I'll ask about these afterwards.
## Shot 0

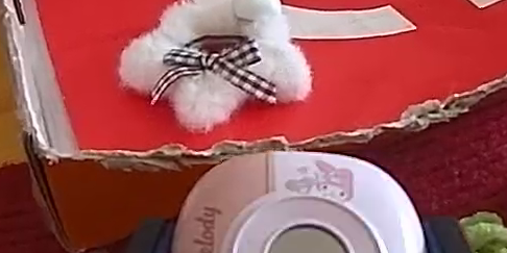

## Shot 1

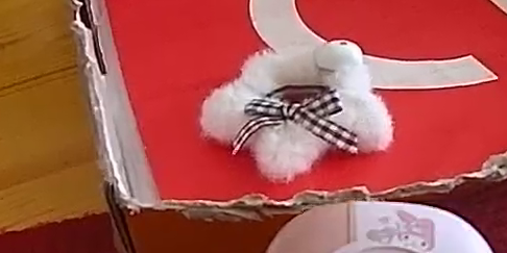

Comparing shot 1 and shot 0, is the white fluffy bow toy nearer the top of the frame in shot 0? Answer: Yes.
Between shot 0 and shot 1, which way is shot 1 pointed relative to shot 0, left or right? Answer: Left.
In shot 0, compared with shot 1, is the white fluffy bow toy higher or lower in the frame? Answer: Higher.
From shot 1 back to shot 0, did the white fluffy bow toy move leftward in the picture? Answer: Yes.
